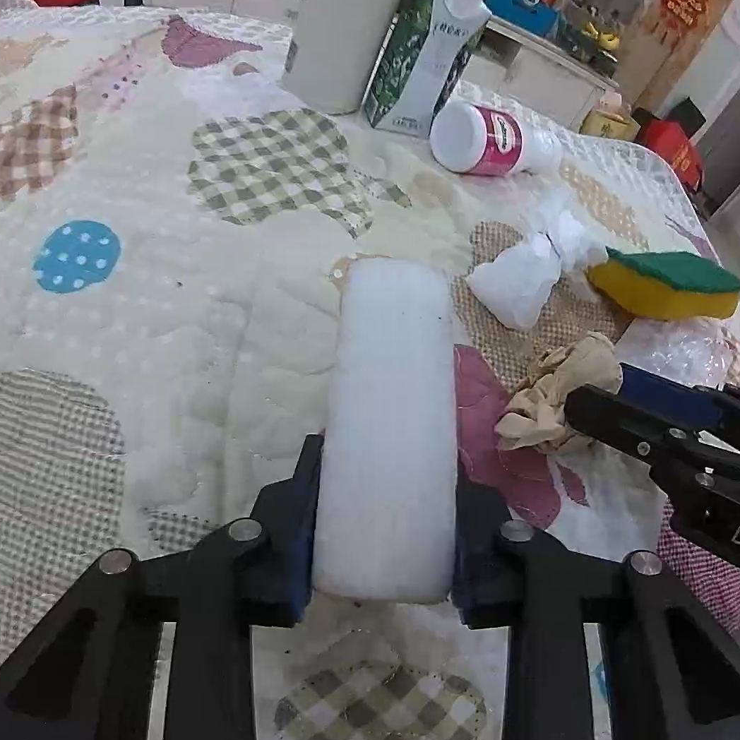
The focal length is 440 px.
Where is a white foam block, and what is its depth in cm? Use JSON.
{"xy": [386, 495], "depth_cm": 8.7}
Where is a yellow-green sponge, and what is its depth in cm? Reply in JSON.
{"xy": [657, 284], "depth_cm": 19.9}
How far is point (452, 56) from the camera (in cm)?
24.4
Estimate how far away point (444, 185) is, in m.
0.245
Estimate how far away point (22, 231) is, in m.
0.142
